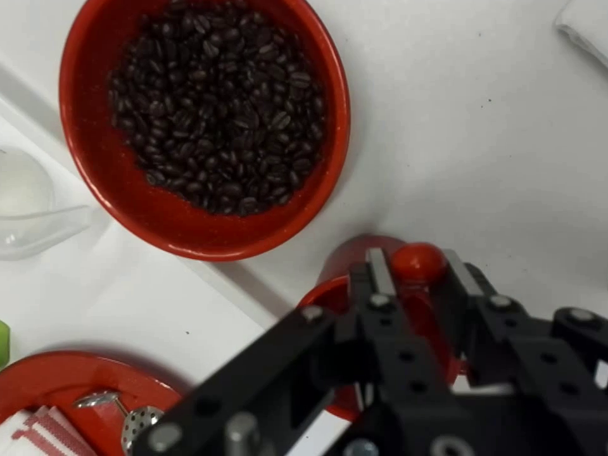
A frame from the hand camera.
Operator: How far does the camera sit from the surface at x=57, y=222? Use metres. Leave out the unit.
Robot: 0.294
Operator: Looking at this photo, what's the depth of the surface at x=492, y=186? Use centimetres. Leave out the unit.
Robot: 27.8
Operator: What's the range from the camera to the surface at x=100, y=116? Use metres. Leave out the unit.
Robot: 0.283
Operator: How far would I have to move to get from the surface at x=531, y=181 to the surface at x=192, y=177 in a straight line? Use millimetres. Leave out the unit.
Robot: 209
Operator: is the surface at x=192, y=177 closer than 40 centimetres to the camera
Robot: yes
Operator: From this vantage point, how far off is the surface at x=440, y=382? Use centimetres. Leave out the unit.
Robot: 9.0
